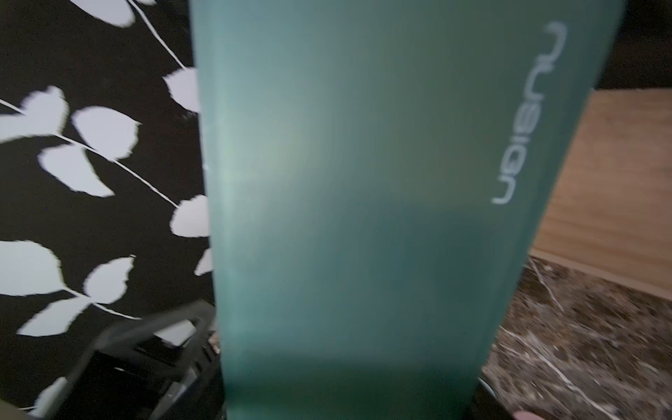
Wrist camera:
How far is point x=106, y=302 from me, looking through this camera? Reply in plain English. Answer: 45.9 cm.
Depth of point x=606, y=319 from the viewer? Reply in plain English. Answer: About 32.5 cm.
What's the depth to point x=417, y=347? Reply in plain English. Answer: Around 6.4 cm.
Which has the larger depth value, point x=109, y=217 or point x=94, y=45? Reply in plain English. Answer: The farther one is point x=109, y=217.
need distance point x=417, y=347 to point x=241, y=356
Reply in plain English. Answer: That's roughly 4.8 cm.
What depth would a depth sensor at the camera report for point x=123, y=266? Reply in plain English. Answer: Around 46.3 cm.
